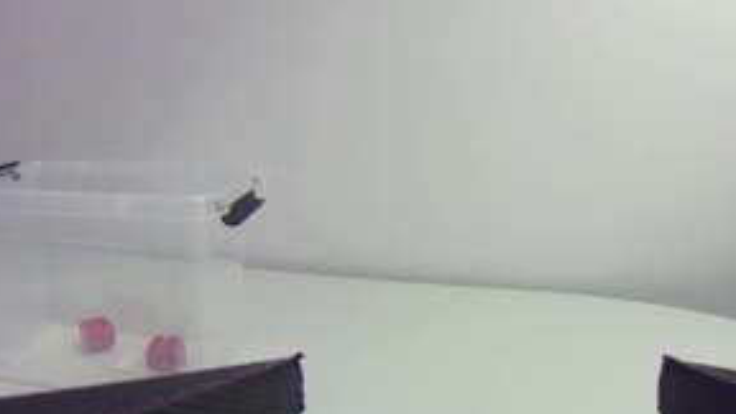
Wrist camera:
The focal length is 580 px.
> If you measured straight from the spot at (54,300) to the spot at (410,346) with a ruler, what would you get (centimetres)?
approximately 35.1 centimetres
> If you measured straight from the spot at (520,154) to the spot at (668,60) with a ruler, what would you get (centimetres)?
approximately 24.9 centimetres
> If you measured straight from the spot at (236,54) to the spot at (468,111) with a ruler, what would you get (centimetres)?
approximately 33.9 centimetres
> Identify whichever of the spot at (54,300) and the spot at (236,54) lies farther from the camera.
the spot at (236,54)
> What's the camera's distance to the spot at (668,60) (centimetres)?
approximately 70.2 centimetres
